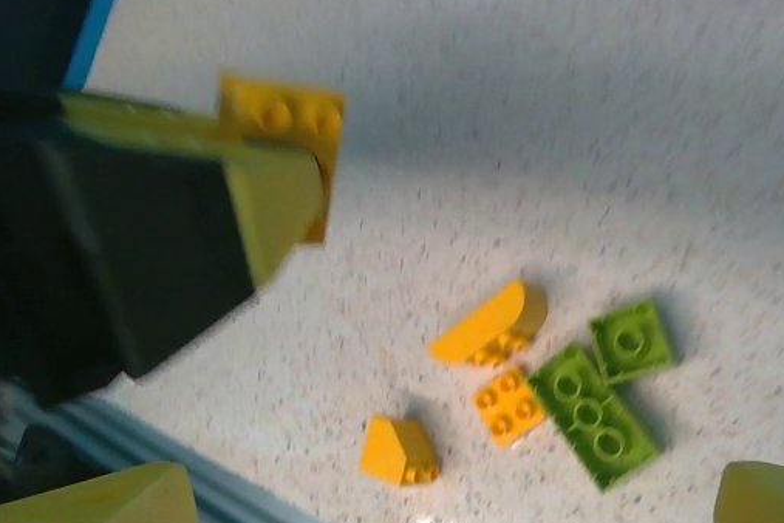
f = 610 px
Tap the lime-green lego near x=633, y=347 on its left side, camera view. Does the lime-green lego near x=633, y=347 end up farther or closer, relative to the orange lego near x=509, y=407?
farther
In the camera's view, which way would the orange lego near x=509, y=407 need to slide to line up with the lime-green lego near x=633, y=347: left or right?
right
